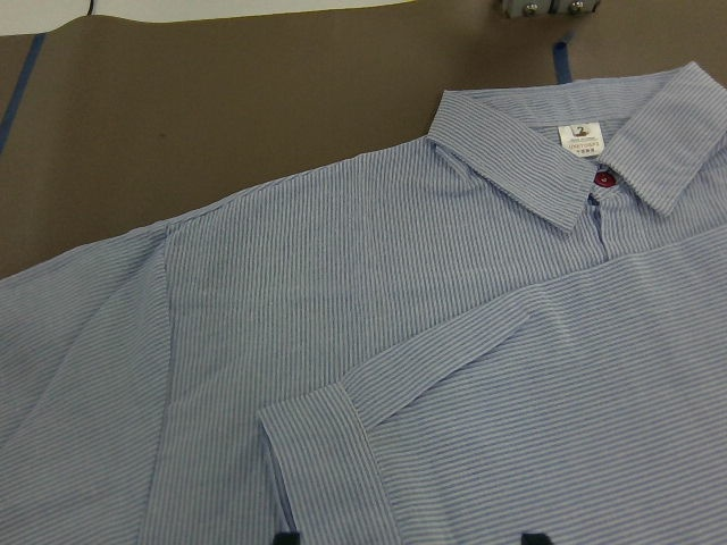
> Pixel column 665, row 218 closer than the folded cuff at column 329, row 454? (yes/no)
no
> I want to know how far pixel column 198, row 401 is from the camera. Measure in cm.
approximately 27.5 centimeters
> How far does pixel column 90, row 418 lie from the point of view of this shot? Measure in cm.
approximately 27.4 centimeters
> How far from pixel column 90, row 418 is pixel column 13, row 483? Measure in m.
approximately 0.046 meters
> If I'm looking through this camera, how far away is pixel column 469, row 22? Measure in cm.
approximately 38.9 centimeters
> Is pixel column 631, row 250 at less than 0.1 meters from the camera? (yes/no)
no
